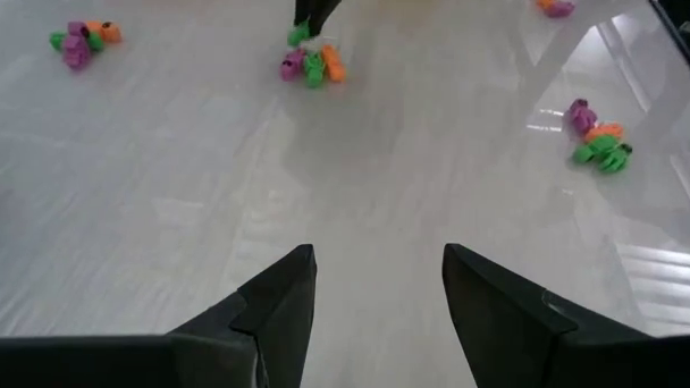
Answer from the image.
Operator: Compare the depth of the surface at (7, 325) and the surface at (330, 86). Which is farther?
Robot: surface at (330, 86)
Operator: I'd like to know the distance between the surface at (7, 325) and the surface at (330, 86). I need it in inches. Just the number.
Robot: 10
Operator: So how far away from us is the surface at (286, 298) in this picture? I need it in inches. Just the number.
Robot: 3
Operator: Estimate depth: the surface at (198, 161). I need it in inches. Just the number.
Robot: 9
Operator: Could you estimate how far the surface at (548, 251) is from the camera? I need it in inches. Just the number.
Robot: 9
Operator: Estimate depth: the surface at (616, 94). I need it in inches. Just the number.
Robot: 14
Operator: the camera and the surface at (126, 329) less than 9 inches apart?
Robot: yes
